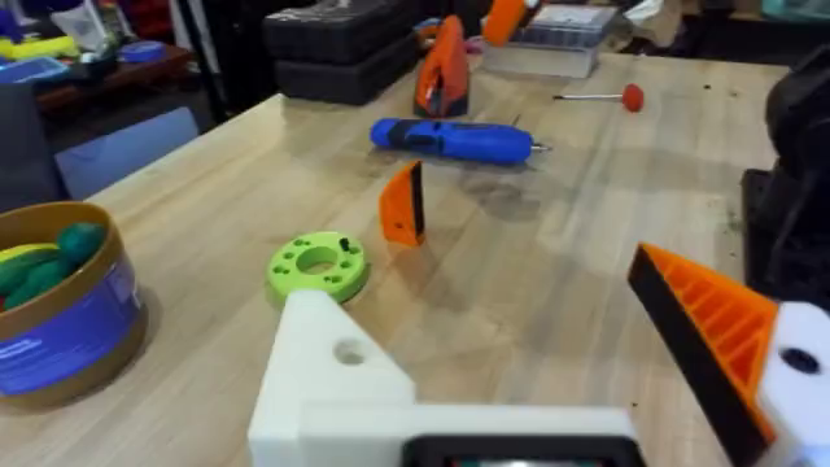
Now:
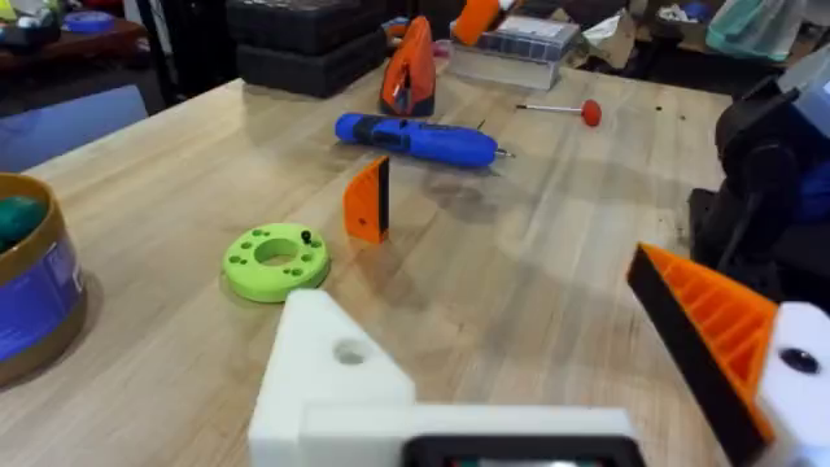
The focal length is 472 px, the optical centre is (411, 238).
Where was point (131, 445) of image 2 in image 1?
[190, 448]
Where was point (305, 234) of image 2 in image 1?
[343, 241]
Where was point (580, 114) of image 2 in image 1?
[621, 100]
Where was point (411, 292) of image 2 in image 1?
[449, 293]
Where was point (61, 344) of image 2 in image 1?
[126, 355]
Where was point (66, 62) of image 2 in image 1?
[125, 91]
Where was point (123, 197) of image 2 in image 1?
[177, 216]
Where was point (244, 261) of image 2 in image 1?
[287, 271]
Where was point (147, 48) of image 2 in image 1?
[197, 70]
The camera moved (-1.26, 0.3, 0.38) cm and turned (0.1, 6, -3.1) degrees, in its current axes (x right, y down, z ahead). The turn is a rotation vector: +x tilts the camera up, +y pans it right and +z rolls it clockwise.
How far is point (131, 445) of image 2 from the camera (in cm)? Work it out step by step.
In image 1: (190, 448)
Lens distortion: small
With the camera's turn undone = (190, 448) rotated by (-0.1, -6, 3.1) degrees = (114, 447)
Parallax in x = 114 − 131 = -17 px
Pixels from centre = 114 − 411 = -297 px
Depth = (focal length × move right − pixels from centre × move ahead) / parallax = (472 × (-1.26) − (-297) × 0.38) / (-17) = (-594.72 − (-112.86)) / (-17) = -481.86 / (-17) = 28.3 cm
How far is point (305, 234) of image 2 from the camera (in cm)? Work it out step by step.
In image 1: (343, 241)
Lens distortion: small
With the camera's turn undone = (343, 241) rotated by (-0.1, -6, 3.1) degrees = (292, 237)
Parallax in x = 292 − 305 = -13 px
Pixels from centre = 292 − 411 = -119 px
Depth = (focal length × move right − pixels from centre × move ahead) / parallax = (472 × (-1.26) − (-119) × 0.38) / (-13) = (-594.72 − (-45.22)) / (-13) = -549.5 / (-13) = 42.3 cm
